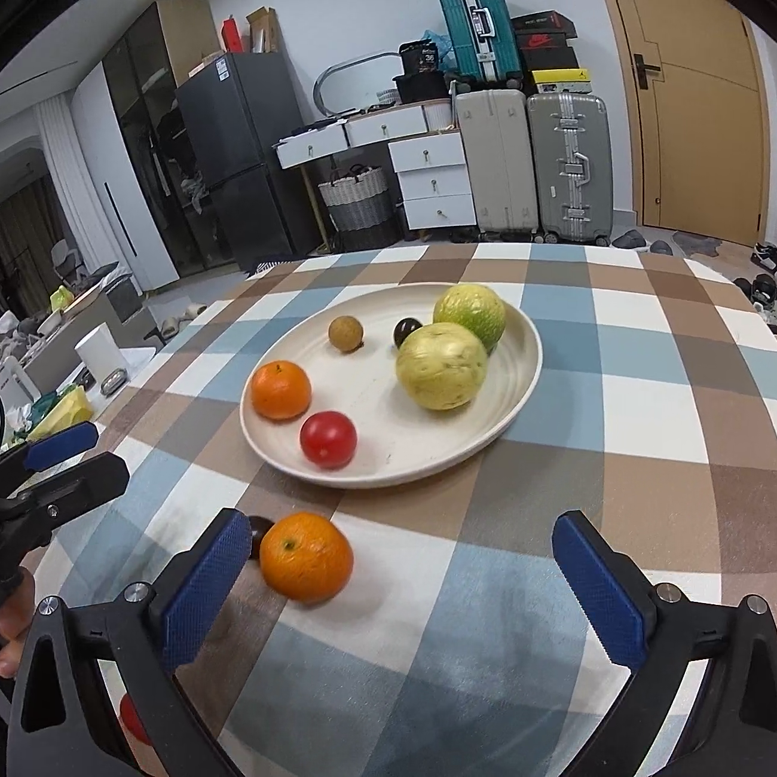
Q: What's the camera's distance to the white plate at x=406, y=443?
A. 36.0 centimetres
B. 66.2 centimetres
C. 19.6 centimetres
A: C. 19.6 centimetres
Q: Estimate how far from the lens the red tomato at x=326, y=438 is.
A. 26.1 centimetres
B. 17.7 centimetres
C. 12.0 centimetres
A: B. 17.7 centimetres
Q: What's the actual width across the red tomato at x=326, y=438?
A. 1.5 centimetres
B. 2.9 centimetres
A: B. 2.9 centimetres
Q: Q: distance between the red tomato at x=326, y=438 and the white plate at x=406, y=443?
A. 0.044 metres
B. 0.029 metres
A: A. 0.044 metres
